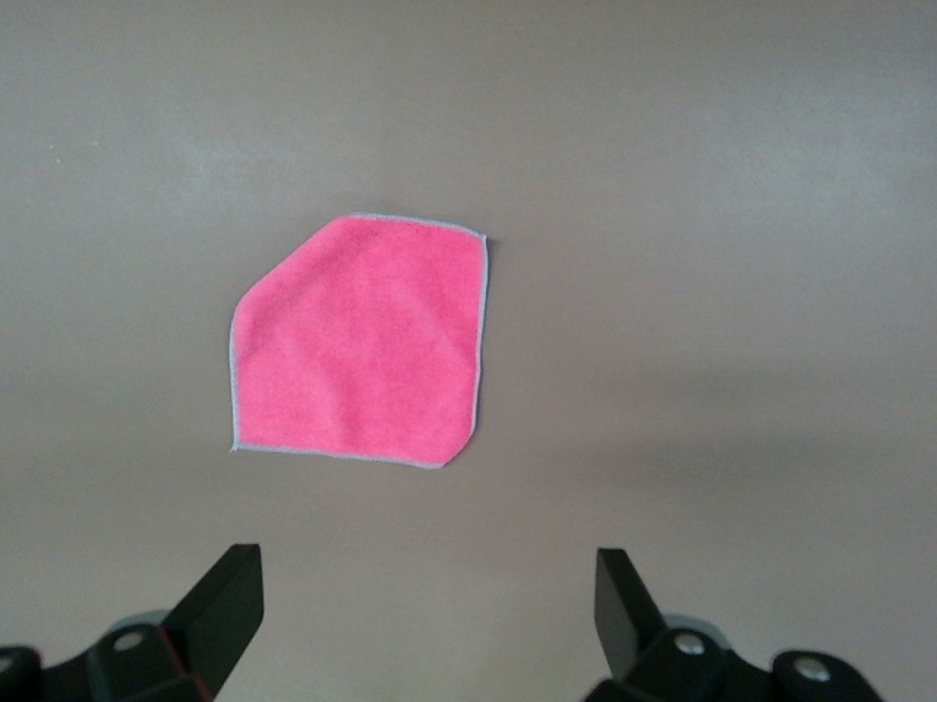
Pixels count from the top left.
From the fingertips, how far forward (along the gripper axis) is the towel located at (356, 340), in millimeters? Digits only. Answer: 381
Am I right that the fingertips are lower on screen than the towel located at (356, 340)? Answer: yes
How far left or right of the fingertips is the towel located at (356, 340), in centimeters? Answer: left by 9.5
